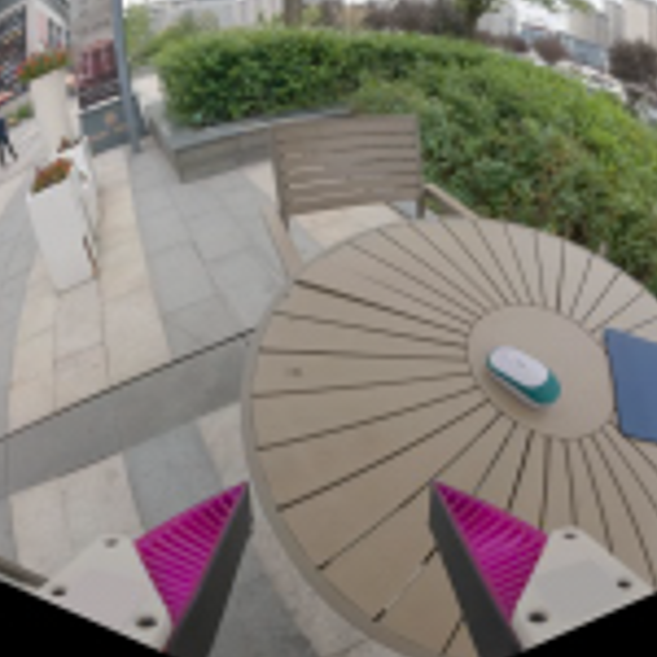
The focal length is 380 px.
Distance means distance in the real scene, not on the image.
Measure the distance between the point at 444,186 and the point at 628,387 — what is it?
2.19 m

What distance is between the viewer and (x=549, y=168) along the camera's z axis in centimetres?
169.2

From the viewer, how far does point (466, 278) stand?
0.59 m

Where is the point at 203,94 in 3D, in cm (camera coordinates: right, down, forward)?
(-101.6, -189.2, 254.2)

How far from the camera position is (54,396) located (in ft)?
4.27

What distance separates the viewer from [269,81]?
106.68 inches

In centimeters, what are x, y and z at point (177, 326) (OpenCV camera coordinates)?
(-66.8, -1.5, 160.8)

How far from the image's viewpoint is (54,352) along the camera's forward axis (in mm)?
1473

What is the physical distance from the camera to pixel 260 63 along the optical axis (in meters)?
2.57

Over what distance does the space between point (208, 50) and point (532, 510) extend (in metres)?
3.32

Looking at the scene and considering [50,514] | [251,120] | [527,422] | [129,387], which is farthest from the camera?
[251,120]

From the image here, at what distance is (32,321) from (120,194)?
1.51m

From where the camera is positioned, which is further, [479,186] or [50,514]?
[479,186]

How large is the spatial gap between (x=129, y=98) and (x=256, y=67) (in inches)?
65.54

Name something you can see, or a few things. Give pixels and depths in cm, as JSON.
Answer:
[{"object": "green hedge", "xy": [510, 129], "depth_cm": 194.5}, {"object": "wooden bench", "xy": [348, 164], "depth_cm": 106.9}, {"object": "mouse", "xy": [523, 378], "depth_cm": 41.3}]

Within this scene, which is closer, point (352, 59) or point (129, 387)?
point (129, 387)

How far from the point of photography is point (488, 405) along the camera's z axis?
41.8 cm

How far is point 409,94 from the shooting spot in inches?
87.42
